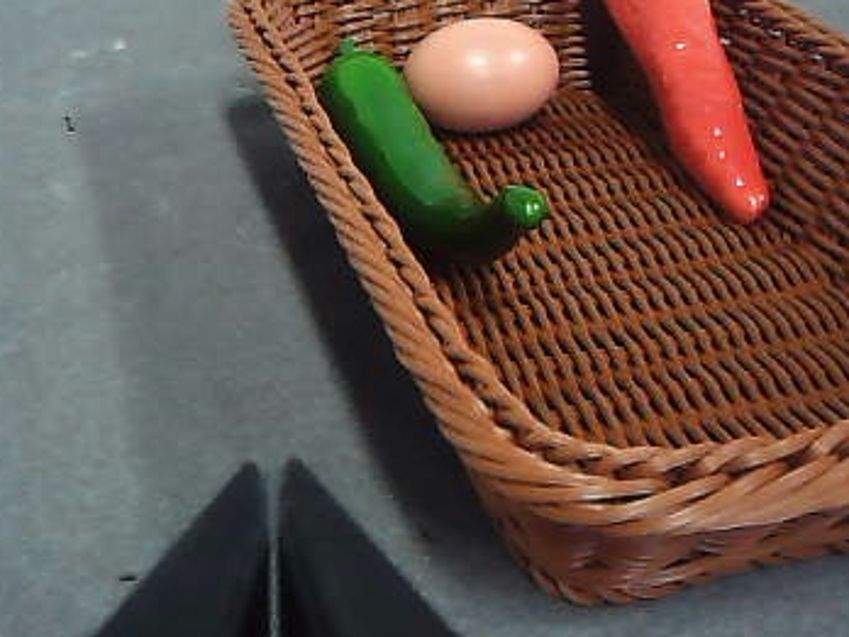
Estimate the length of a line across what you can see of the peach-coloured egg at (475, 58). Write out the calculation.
Physical size: about 4.6 cm
Edges: (456, 19), (510, 126)
Size in the image = sqrt((510 - 456)^2 + (126 - 19)^2) = 120 px
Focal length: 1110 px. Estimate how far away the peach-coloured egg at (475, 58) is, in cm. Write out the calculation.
Depth = focal length * physical size / size in the image = 1110 * 4.6 / 120 = 42.5 cm
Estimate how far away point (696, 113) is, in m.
0.381
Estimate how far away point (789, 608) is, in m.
0.255
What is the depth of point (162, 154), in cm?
45.0
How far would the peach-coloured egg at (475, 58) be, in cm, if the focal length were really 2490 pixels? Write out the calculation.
Depth = focal length * physical size / size in the image = 2490 * 4.6 / 120 = 95.5 cm
